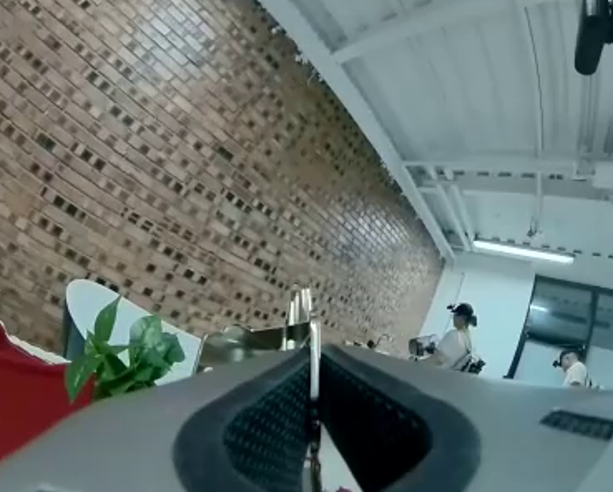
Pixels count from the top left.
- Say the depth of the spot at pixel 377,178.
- ~2.671 m
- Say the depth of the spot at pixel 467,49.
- ~1.449 m
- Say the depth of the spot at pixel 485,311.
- ~3.882 m
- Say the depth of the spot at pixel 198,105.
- ~1.375 m
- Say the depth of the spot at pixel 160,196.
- ~1.376 m
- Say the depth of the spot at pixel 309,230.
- ~2.173 m
